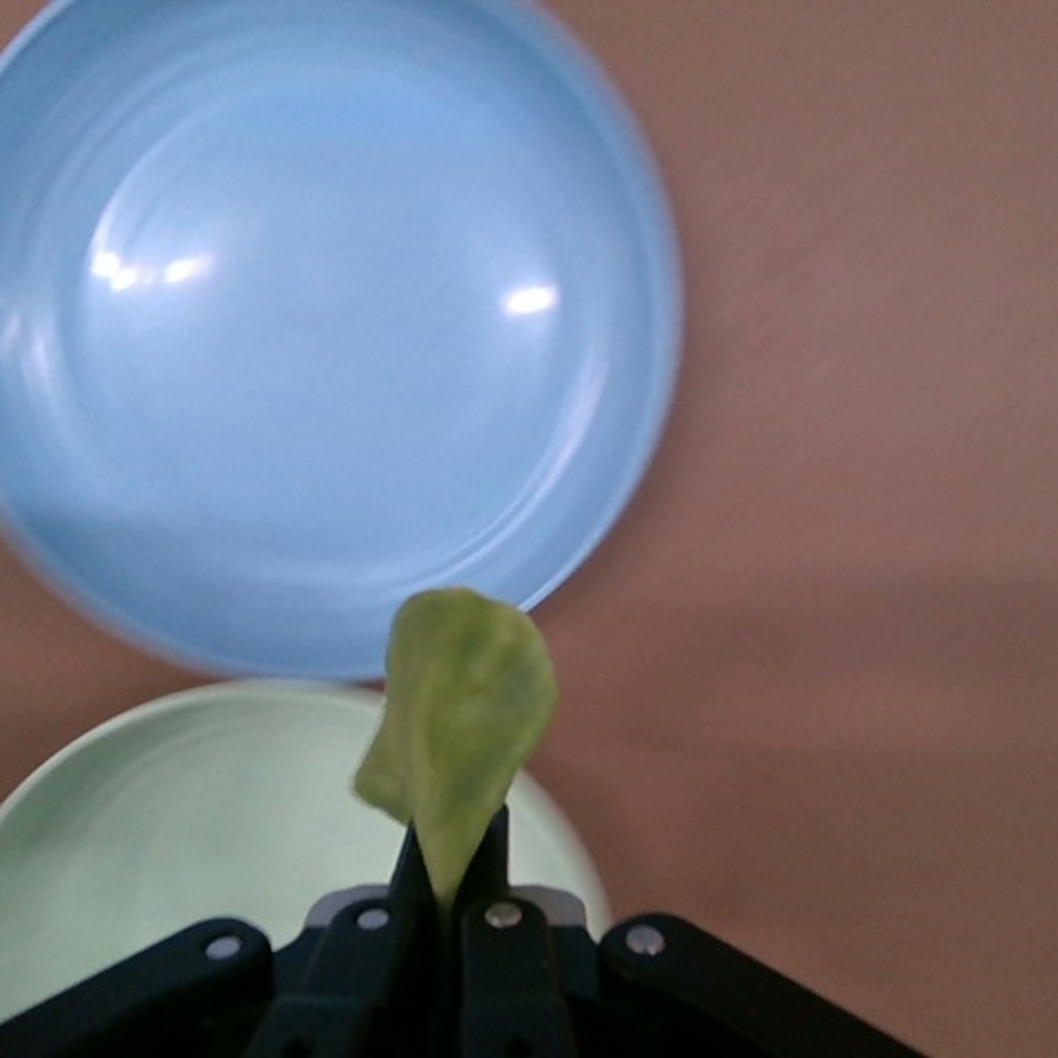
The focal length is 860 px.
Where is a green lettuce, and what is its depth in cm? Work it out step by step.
Location: (450, 715)
Opposite edges: (385, 712), (515, 777)
Size in pixels = √((515 − 385)² + (777 − 712)²) = 145 px
Physical size ≈ 2.5 cm
Distance = focal length × physical size ÷ size in pixels = 860 × 2.5 ÷ 145 = 14.8 cm
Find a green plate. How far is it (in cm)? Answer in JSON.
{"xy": [139, 862], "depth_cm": 26.4}
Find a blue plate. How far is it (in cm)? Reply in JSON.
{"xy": [294, 331], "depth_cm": 24.5}
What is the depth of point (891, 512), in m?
0.269
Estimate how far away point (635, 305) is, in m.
0.239
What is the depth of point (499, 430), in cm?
24.7
